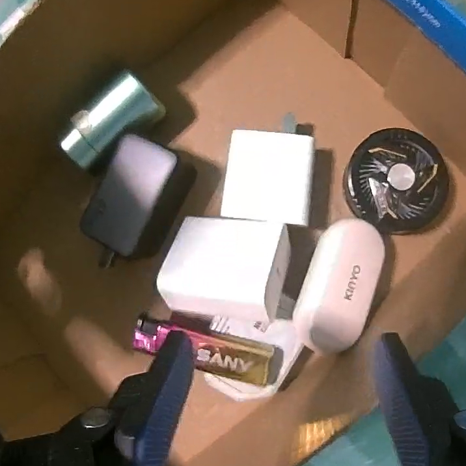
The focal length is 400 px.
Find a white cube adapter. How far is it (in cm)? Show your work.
Pixel: (224, 267)
Endpoints: (218, 315), (228, 218)
Span in the image = √((228 − 218)² + (315 − 218)²) = 98 px
True span ≈ 4.9 cm
Distance from the camera = focal length × true span / span in the image = 400 × 4.9 / 98 = 20.0 cm
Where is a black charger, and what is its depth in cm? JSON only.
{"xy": [133, 209], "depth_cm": 20.6}
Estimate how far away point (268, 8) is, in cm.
24.5
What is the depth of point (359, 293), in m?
0.201
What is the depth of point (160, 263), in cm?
24.2
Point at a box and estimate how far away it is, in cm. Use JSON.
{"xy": [249, 12], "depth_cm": 24.6}
